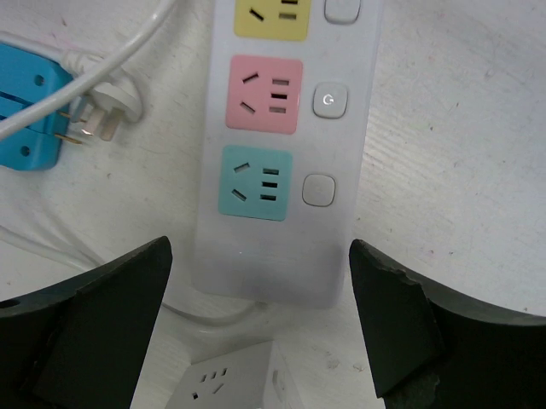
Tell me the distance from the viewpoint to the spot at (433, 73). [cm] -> ~18 cm
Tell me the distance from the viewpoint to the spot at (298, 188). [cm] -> ~16 cm
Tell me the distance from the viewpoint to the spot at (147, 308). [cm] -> ~13 cm
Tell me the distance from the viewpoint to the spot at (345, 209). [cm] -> ~16 cm
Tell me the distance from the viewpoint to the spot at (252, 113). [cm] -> ~16 cm
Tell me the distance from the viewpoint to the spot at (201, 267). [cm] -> ~17 cm
